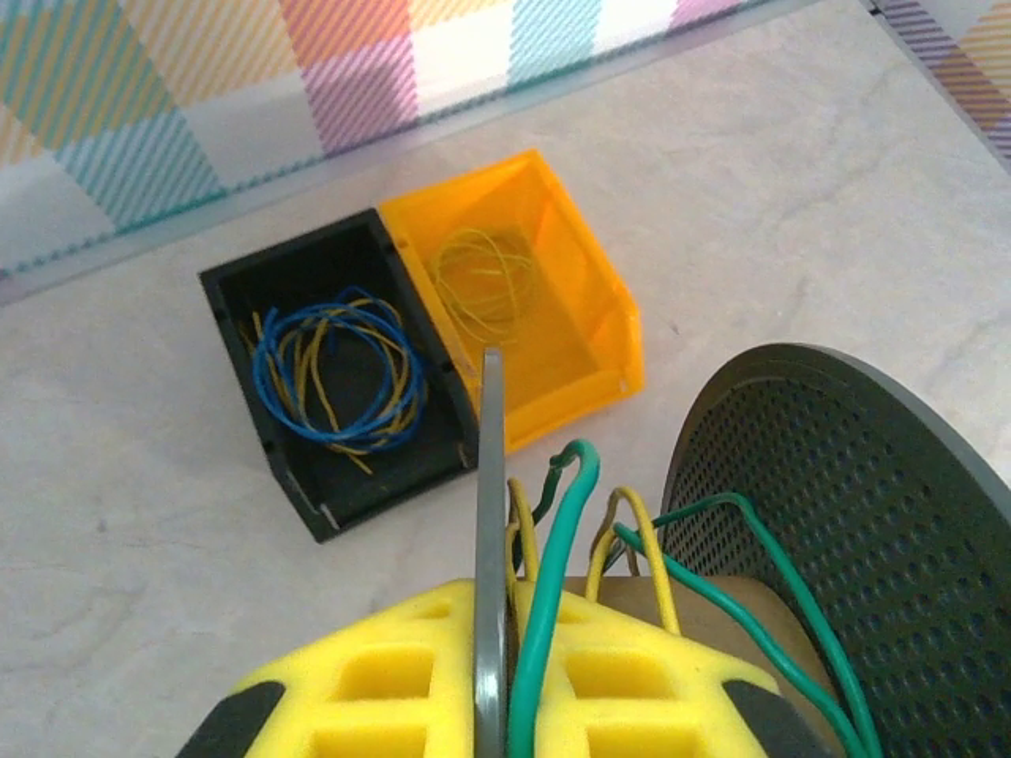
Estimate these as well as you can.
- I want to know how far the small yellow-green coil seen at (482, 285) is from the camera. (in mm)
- The depth is 473 millimeters.
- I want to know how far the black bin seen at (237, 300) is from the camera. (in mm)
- The depth is 401 millimeters.
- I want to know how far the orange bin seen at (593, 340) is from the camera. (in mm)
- The depth is 462 millimeters.
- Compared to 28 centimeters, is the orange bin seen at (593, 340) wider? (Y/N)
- N
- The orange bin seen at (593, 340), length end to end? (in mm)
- Probably 183 millimeters.
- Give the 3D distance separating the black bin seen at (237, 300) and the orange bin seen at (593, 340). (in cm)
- 24.8 centimeters or so.
